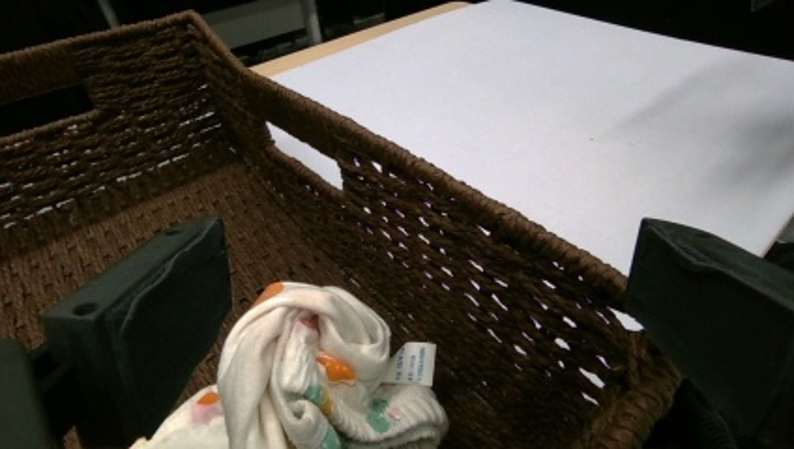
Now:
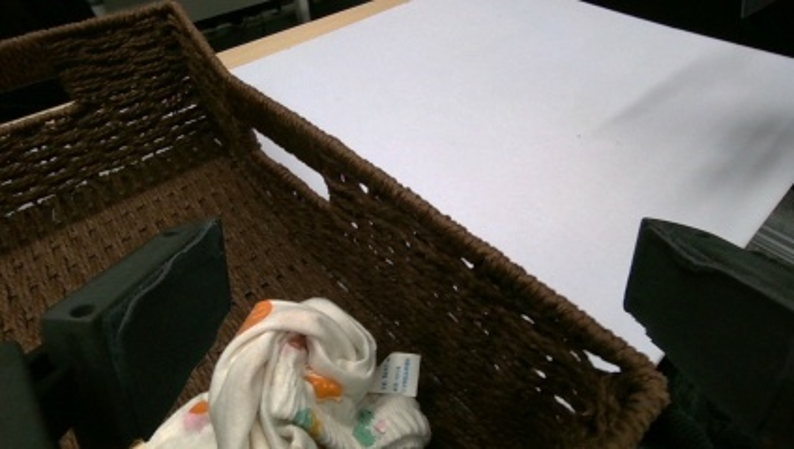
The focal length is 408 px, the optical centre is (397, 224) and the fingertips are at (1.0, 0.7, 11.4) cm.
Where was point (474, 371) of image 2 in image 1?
[493, 356]
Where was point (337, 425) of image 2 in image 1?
[350, 410]
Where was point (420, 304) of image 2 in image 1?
[435, 287]
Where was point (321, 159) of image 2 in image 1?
[334, 141]
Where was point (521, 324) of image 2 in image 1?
[542, 289]
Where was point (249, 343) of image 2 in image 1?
[261, 318]
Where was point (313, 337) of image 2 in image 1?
[326, 316]
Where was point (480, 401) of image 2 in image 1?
[499, 392]
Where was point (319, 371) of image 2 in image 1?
[331, 352]
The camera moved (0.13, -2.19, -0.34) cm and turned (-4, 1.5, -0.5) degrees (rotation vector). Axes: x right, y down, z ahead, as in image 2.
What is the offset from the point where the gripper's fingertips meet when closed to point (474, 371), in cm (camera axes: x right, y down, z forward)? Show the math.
In image 1: (493, 356)
Lens distortion: small
Corrected for the turn = (493, 356) rotated by (4, -1.5, 0.5) degrees = (479, 325)
Shift in y = 325 - 371 = -46 px
Pixels from centre = 325 - 224 = 101 px
Depth = (focal length · move down - pixels from centre · move ahead) / shift = (408 · (-2.19) - 101 · (-0.34)) / (-46) = (-893.52 - (-34.34)) / (-46) = -859.18 / (-46) = 18.7 cm
Right of the camera = (x - centre x) · depth / focal length = (474 - 397) · 18.7 / 408 = 3.5 cm
Down from the camera = (y - centre y) · depth / focal length = (371 - 224) · 18.7 / 408 = 6.7 cm
From the fingertips = (right, down, depth) - fingertips = (3.5, 6.7, 18.7) - (1.0, 0.7, 11.4) = (2.5, 6.0, 7.3) cm
Between the fingers? no
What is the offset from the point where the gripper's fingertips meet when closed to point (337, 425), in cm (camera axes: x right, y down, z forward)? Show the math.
In image 1: (350, 410)
Lens distortion: small
Corrected for the turn = (350, 410) rotated by (4, -1.5, 0.5) degrees = (339, 377)
Shift in y = 377 - 425 = -48 px
Pixels from centre = 377 - 224 = 153 px
Depth = (focal length · move down - pixels from centre · move ahead) / shift = (408 · (-2.19) - 153 · (-0.34)) / (-48) = (-893.52 - (-52.02)) / (-48) = -841.5 / (-48) = 17.5 cm
Right of the camera = (x - centre x) · depth / focal length = (337 - 397) · 17.5 / 408 = -2.6 cm
Down from the camera = (y - centre y) · depth / focal length = (425 - 224) · 17.5 / 408 = 8.6 cm
From the fingertips = (right, down, depth) - fingertips = (-2.6, 8.6, 17.5) - (1.0, 0.7, 11.4) = (-3.6, 7.9, 6.1) cm
Between the fingers? no
